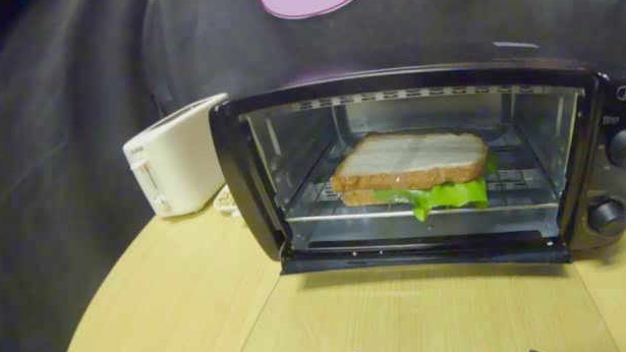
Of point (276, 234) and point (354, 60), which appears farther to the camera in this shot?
point (354, 60)

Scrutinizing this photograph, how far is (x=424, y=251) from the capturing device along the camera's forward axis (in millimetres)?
256

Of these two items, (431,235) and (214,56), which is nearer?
(431,235)

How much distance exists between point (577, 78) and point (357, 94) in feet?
0.474

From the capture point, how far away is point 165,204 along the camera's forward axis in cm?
49.9

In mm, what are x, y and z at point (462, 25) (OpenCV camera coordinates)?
(257, -360, 565)

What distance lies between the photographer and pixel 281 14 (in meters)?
0.664

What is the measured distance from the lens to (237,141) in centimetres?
25.0

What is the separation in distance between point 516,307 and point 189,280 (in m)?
0.348

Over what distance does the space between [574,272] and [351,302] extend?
0.202 metres

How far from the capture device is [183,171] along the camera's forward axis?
1.586ft

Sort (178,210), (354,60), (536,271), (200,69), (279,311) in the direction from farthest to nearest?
(200,69)
(354,60)
(178,210)
(279,311)
(536,271)

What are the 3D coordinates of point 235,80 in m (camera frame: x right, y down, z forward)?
(-0.208, -0.263, 0.778)

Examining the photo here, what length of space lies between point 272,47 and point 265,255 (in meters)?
0.555

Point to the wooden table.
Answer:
(168, 306)

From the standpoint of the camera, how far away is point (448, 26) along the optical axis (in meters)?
0.575

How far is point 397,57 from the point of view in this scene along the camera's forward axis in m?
0.645

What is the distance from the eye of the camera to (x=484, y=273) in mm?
245

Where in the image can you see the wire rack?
(525, 180)
